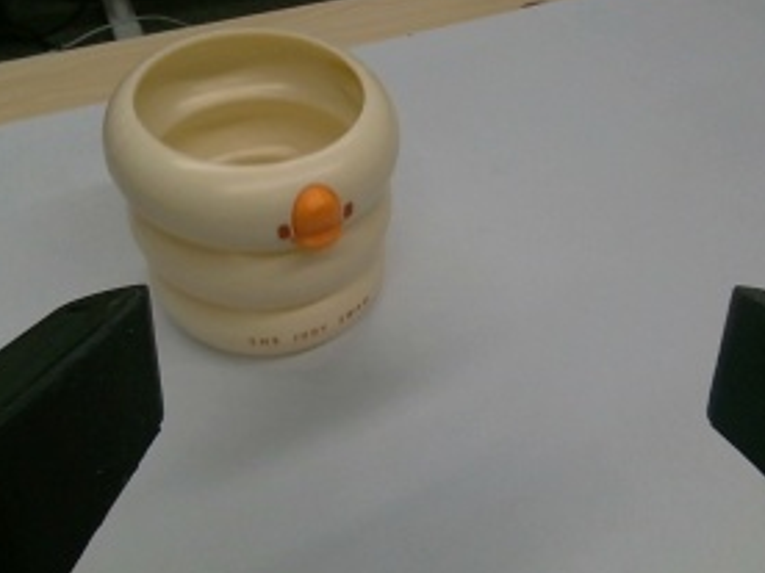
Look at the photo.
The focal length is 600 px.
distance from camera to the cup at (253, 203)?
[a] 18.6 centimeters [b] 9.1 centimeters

[a] 18.6 centimeters

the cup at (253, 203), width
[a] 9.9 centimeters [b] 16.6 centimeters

[a] 9.9 centimeters

